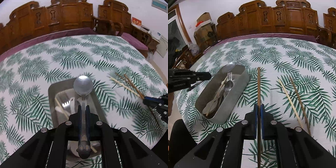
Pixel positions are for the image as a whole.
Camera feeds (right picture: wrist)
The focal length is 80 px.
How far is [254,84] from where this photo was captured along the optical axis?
0.277m

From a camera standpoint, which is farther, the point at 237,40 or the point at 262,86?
the point at 237,40

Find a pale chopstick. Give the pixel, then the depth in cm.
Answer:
[290, 101], 19.5 cm

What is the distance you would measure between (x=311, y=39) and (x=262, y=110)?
1110 millimetres

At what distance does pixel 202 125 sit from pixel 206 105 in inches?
3.07

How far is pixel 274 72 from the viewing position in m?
0.290

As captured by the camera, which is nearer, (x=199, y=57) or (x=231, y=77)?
(x=231, y=77)

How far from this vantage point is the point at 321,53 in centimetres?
30.4

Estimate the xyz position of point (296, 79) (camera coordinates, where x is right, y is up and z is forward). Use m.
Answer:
(0.152, 0.018, 0.243)

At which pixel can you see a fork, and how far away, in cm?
(229, 75), 32.6 cm

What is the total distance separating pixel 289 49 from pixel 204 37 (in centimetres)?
196.8

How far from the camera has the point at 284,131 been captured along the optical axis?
60 millimetres

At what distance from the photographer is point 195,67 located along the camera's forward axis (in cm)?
63.0

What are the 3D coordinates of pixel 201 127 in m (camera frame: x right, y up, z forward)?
(-0.189, -0.152, 0.213)

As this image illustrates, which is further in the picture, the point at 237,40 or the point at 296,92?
the point at 237,40

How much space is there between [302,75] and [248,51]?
34.7 cm

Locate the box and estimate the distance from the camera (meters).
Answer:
[238, 89], 0.244 meters

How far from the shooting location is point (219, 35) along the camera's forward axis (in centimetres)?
162.6

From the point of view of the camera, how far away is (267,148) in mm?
137

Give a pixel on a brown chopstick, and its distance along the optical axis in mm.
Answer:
(300, 102), 185 mm

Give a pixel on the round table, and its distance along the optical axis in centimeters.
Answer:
(298, 58), 31.5 centimeters

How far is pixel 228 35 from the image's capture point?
1.500 metres
